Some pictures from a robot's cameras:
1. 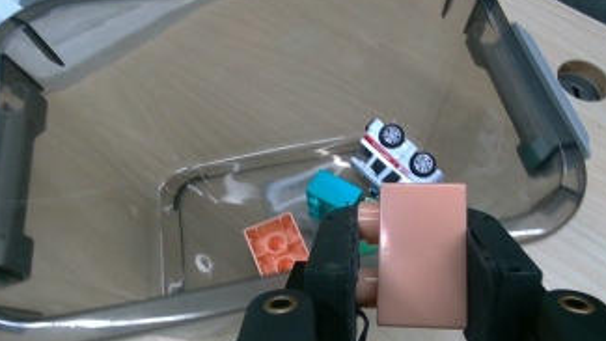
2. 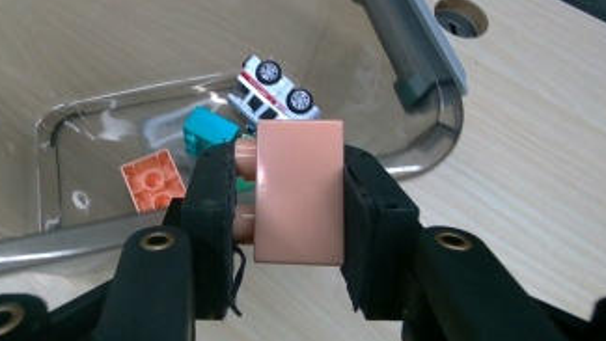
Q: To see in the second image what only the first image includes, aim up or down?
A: up
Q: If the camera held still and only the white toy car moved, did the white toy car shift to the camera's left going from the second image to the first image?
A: no
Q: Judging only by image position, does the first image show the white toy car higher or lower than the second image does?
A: lower
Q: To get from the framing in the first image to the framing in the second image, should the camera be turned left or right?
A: right
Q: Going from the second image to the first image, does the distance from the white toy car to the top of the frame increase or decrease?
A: increase
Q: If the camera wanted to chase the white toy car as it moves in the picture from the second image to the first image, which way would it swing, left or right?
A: right
